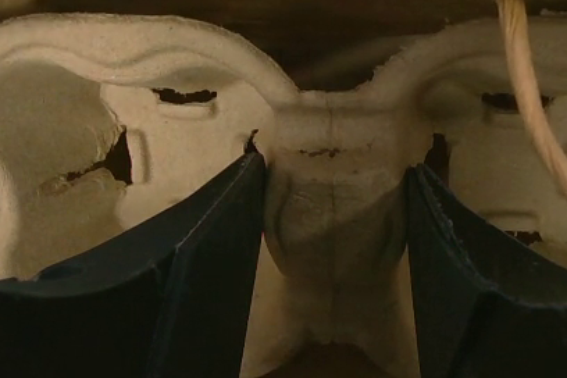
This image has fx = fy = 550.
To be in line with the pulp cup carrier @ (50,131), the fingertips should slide 8 centimeters left.
